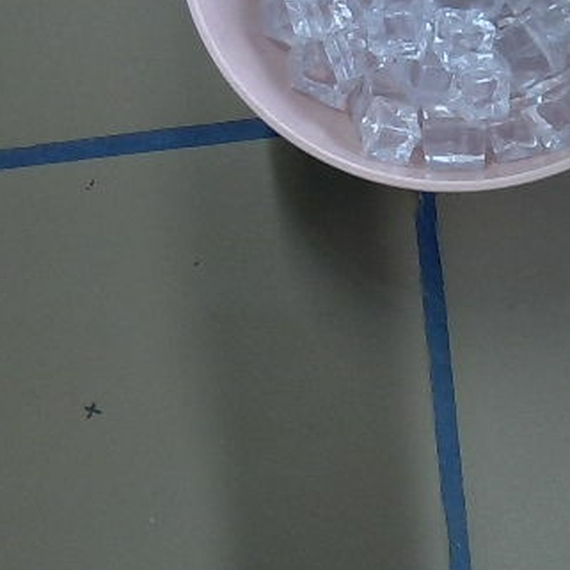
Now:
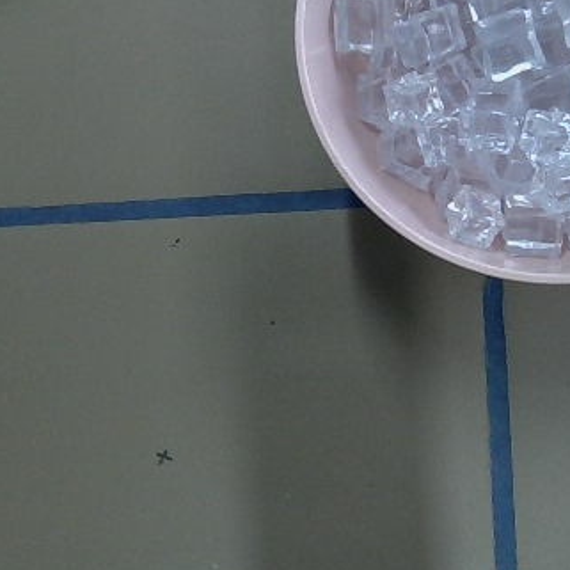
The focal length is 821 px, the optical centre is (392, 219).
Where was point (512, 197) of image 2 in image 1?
[431, 109]
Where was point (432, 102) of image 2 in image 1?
[339, 9]
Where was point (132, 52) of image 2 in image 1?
out of view
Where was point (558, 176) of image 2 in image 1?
[474, 79]
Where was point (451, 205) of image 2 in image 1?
[365, 119]
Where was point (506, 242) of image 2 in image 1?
[427, 156]
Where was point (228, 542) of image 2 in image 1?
[164, 493]
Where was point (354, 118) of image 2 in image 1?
[257, 34]
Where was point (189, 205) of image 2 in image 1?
[101, 144]
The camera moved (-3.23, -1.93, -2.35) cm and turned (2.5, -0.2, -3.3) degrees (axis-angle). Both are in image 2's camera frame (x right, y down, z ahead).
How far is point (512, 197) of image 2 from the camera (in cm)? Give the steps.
Match in image 1: (431, 109)
Lens distortion: small
With the camera's turn undone = (431, 109) rotated by (-2.5, 0.2, 3.3) degrees = (439, 148)
Disparity in x = 439 - 512 = -73 px
Pixels from centre = 439 - 392 = 47 px
Depth = (focal length × move right - pixels from centre × move ahead) / disparity = (821 × (-3.23) - 47 × (-2.35)) / (-73) = (-2651.83 - (-110.45)) / (-73) = -2541.38 / (-73) = 34.8 cm
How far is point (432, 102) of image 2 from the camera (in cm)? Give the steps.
Match in image 1: (339, 9)
Lens distortion: small
With the camera's turn undone = (339, 9) rotated by (-2.5, 0.2, 3.3) degrees = (353, 44)
Disparity in x = 353 - 432 = -79 px
Pixels from centre = 353 - 392 = -39 px
Depth = (focal length × move right - pixels from centre × move ahead) / disparity = (821 × (-3.23) - (-39) × (-2.35)) / (-79) = (-2651.83 - 91.65) / (-79) = -2743.48 / (-79) = 34.7 cm
